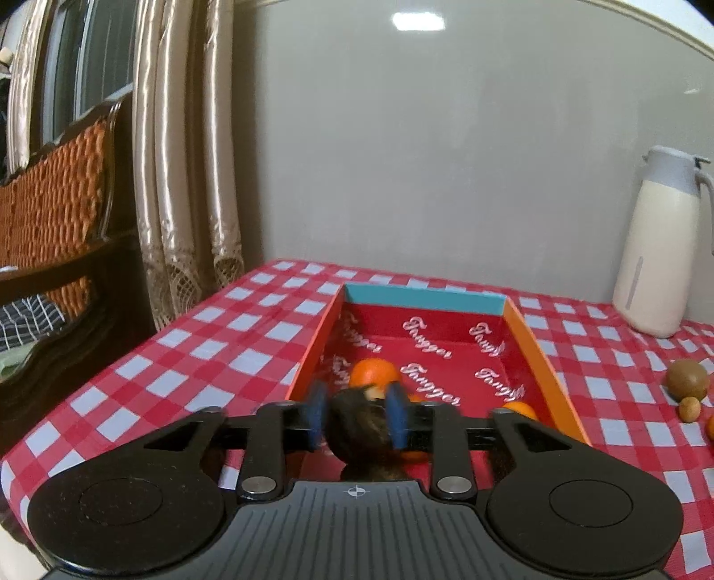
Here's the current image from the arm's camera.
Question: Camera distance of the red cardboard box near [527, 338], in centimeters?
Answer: 24.3

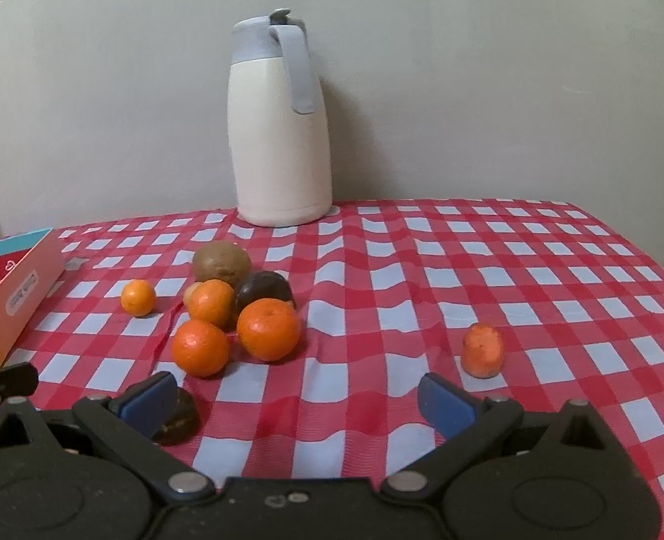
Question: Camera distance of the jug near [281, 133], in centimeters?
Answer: 39.6

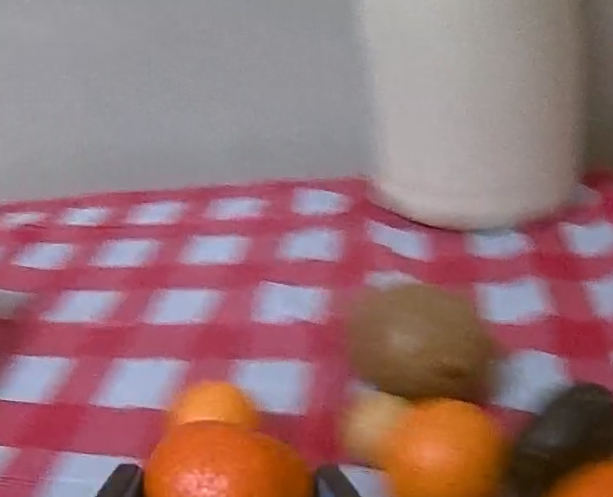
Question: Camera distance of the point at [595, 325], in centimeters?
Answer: 28.5

